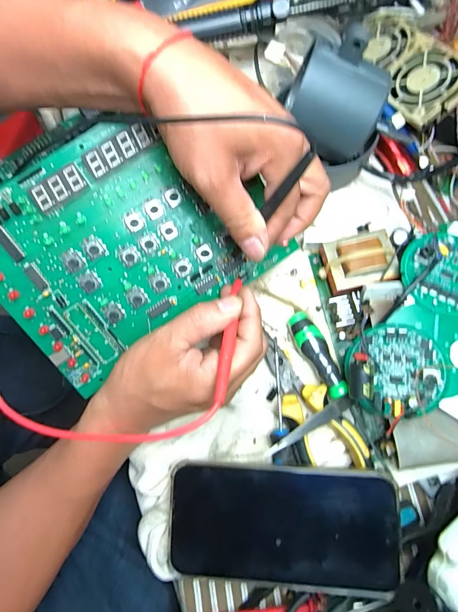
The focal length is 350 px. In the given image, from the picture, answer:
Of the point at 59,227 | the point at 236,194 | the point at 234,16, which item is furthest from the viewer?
the point at 234,16

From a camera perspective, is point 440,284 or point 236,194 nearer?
point 236,194

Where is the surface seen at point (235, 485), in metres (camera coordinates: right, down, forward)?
(0.005, 0.132, 0.261)

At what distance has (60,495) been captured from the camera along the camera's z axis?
25.8cm

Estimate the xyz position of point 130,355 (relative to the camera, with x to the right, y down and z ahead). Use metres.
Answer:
(-0.071, 0.035, 0.255)

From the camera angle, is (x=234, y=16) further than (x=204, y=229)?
Yes

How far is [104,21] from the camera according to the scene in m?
0.19

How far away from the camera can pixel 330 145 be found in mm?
324

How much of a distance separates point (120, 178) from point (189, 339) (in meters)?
0.13

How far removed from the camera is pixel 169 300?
0.29 metres

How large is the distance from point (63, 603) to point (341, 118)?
477mm

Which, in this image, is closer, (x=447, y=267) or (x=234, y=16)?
(x=447, y=267)

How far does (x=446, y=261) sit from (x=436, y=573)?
221mm

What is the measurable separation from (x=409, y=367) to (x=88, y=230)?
0.867 ft

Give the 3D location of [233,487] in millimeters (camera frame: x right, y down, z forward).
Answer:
(3, 133, 261)

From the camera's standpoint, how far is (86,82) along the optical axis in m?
0.21

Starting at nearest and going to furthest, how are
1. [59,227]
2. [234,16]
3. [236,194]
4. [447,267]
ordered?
[236,194]
[59,227]
[447,267]
[234,16]

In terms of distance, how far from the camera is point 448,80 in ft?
1.05

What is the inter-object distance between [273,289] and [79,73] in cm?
21.5

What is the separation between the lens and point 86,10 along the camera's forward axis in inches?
7.48

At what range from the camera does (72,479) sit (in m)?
0.26

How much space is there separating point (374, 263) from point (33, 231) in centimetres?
27.1

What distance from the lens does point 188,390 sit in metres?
0.24
